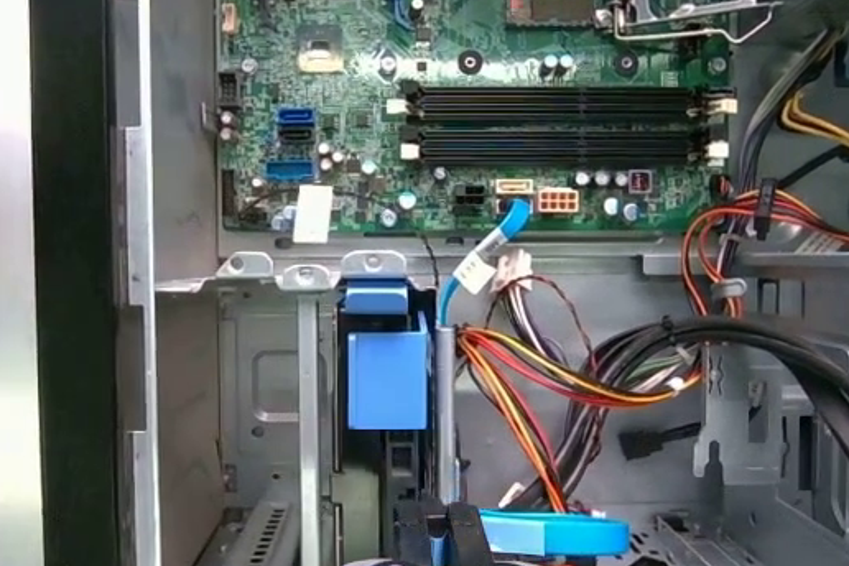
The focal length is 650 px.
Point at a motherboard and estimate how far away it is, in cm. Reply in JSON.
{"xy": [422, 61], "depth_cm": 31.0}
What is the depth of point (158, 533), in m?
0.167
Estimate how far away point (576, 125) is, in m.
0.310
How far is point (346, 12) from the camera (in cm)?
31.0
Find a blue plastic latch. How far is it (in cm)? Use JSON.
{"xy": [514, 533], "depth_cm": 20.1}
